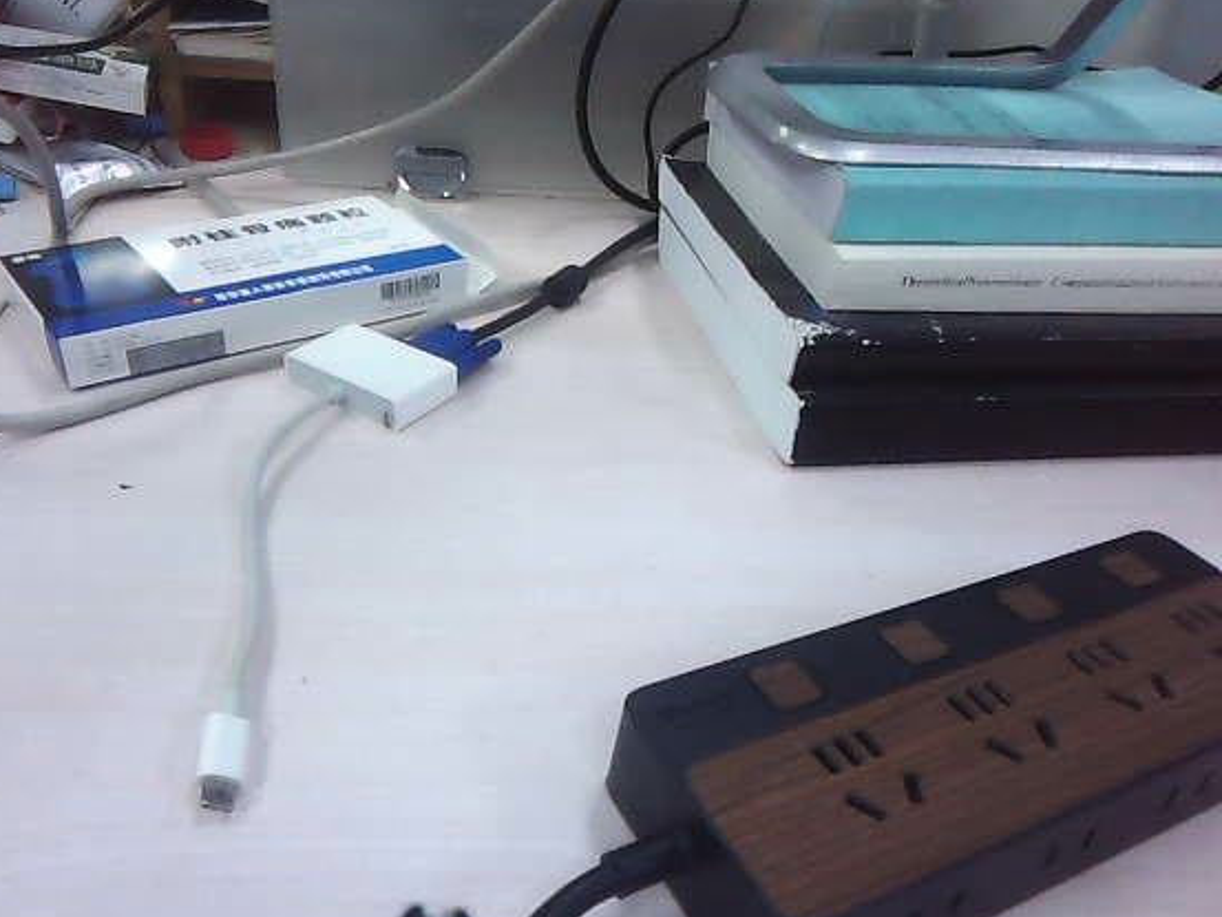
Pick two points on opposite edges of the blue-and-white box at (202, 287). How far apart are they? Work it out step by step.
Physical span ≈ 18.4 cm
Edge pixels: (43, 322), (440, 236)
Span in the image = √((440 − 43)² + (322 − 236)²) = 406 px
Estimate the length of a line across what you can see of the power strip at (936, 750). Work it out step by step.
Physical span ≈ 7.8 cm
Edge pixels: (892, 611), (990, 916)
Span in the image = √((990 − 892)² + (916 − 611)²) = 320 px
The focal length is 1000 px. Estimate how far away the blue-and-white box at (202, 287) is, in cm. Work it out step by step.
Distance = focal length × physical span / span in the image = 1000 × 18.4 / 406 = 45.3 cm
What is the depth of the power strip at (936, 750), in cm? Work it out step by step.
Distance = focal length × physical span / span in the image = 1000 × 7.8 / 320 = 24.4 cm
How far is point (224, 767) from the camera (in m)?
0.246
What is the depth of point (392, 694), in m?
0.280
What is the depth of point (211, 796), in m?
0.245
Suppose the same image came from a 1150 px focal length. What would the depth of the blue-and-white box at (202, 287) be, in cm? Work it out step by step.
Distance = focal length × physical span / span in the image = 1150 × 18.4 / 406 = 52.1 cm
